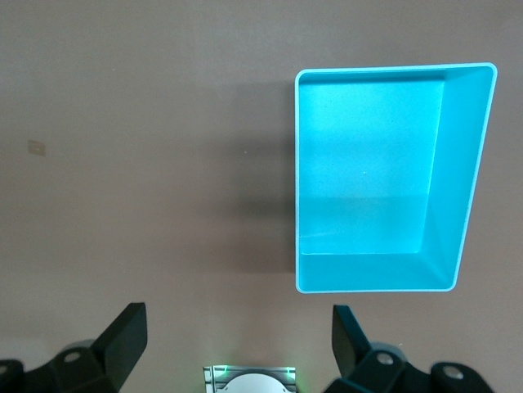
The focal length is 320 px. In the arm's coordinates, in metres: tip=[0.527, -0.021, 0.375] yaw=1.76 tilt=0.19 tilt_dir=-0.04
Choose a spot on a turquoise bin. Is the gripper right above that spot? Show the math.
Turquoise bin: pixel (391, 137)
Going straight down, the gripper lands at: (264, 165)
Error right in the image: about 0.202 m
Error up in the image: about 0.045 m
Image right, in the arm's axes = (cos(yaw), sin(yaw)) = (cos(1.76), sin(1.76)) = (-0.188, 0.982)
Image up, in the arm's axes = (-sin(yaw), cos(yaw)) = (-0.982, -0.188)
Move = error right * image right + error up * image up = 0.202 * (-0.188, 0.982) + 0.045 * (-0.982, -0.188) = (-0.082, 0.190) m
New position = tip + move = (0.527, -0.021) + (-0.082, 0.190) = (0.445, 0.169) m
Distance to move = sqrt((-0.082)^2 + 0.190^2) = 0.207 m
Lined up (within 0.02 m)? 0.207 >= 0.02, so no
